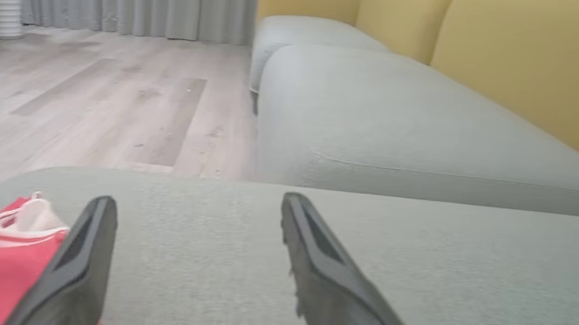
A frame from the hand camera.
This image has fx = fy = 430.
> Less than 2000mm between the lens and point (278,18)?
No
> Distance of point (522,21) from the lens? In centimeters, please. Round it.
125cm
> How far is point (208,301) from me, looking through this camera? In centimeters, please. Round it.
30cm
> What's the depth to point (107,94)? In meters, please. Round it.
1.94m
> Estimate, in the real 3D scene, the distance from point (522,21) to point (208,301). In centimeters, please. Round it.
125cm
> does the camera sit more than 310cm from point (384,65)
No
